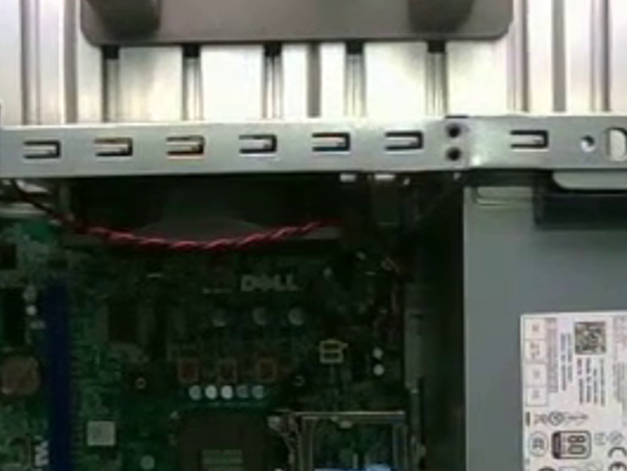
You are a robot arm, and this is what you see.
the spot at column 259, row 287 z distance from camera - 44 cm.
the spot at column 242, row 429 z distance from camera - 43 cm.
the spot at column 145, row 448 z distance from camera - 43 cm.
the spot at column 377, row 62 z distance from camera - 46 cm.
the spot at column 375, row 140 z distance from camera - 29 cm.
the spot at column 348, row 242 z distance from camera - 44 cm.
